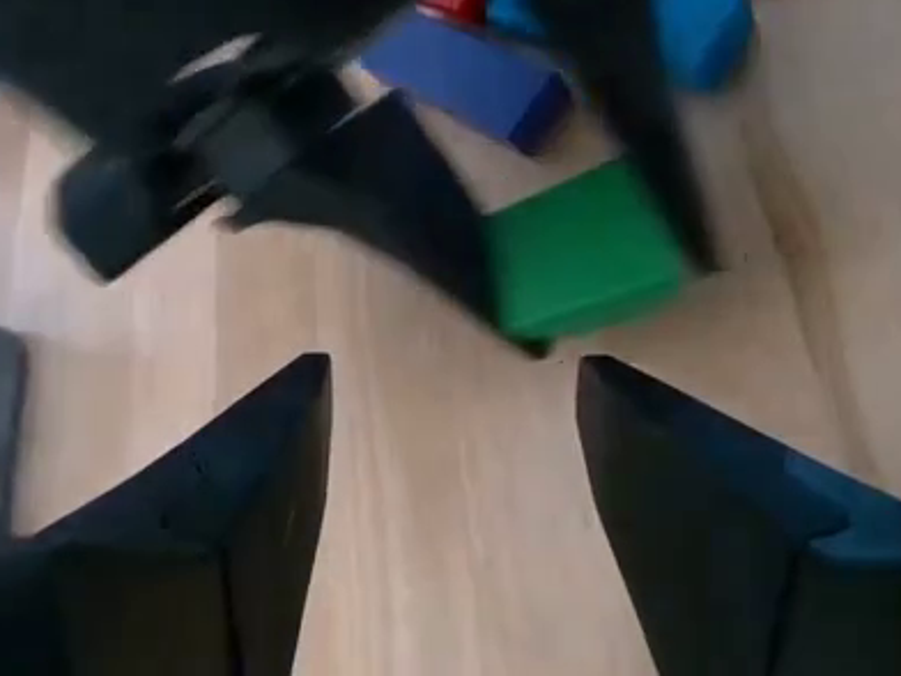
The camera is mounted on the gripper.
Of right or left, which half of the picture lacks the green block at [587, 251]?
left
Moving the green block at [587, 251] away from the photo's centre by pulling: which side is the puller on, right or left?
right
